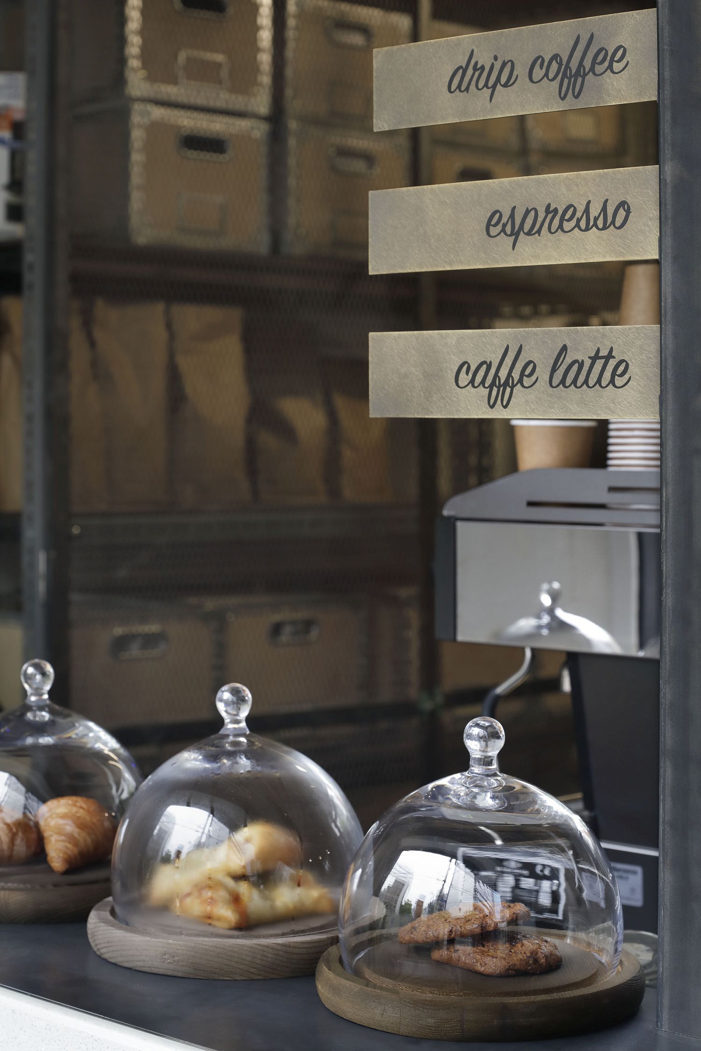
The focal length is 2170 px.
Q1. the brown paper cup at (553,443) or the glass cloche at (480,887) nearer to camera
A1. glass cloche

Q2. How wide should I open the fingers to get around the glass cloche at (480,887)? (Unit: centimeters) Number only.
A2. 22

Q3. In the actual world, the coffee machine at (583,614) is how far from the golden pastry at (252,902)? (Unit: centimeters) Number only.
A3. 80

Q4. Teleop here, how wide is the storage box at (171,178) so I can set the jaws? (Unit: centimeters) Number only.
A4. 23

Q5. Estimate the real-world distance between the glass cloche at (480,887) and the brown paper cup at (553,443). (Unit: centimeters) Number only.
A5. 88

